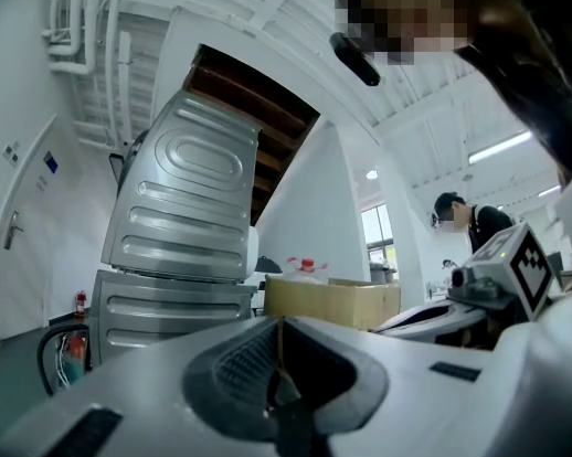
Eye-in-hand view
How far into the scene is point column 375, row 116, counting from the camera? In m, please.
About 1.60 meters
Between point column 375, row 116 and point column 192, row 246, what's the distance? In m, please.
About 2.19 meters
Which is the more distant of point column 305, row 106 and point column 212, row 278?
Point column 305, row 106
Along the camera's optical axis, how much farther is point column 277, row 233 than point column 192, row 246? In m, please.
About 1.43 meters
